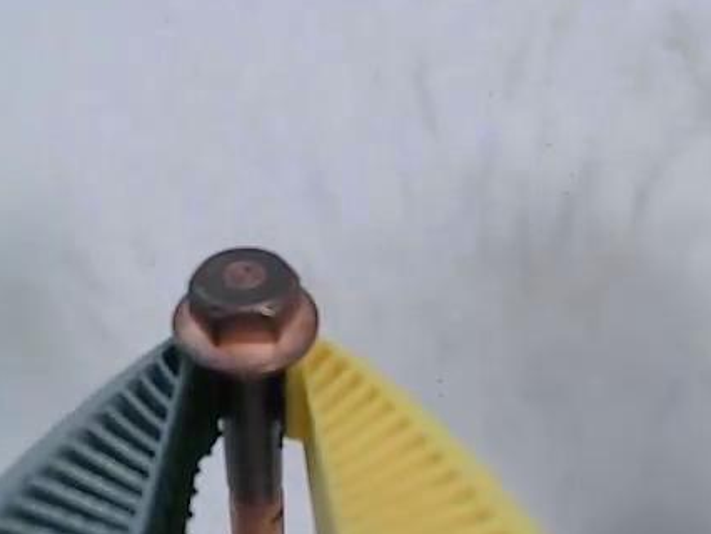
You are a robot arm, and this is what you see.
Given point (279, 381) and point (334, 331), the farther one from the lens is point (334, 331).
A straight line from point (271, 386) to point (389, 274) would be 12.1 cm long.
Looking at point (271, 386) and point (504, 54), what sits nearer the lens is point (271, 386).
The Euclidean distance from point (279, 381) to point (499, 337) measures 12.5 cm.
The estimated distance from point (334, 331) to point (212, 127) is 7.7 cm.
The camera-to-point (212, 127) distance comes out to 24.2 cm.
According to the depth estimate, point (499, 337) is 22.9 cm from the camera.
